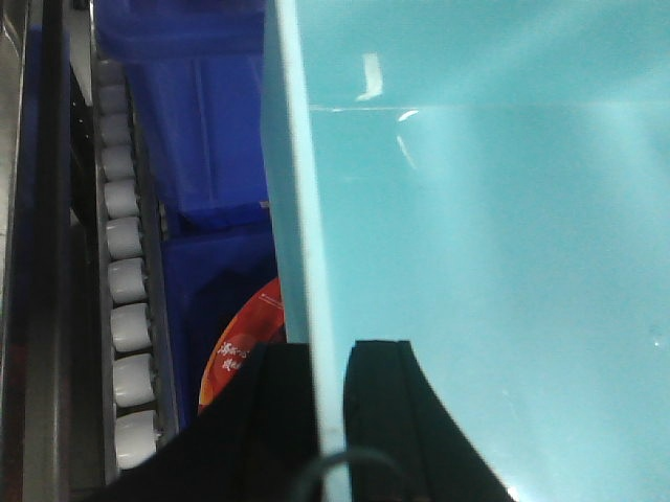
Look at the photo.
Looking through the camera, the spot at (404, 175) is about 23.0 cm away.
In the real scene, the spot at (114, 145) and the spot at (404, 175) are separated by 32.9 cm, point to point.
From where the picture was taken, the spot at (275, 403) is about 9.0 cm away.
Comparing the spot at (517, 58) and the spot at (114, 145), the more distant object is the spot at (114, 145).
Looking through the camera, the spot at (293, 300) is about 14.8 cm away.
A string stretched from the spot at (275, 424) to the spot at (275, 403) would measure 0.5 cm.
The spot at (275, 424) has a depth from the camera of 8.5 cm.
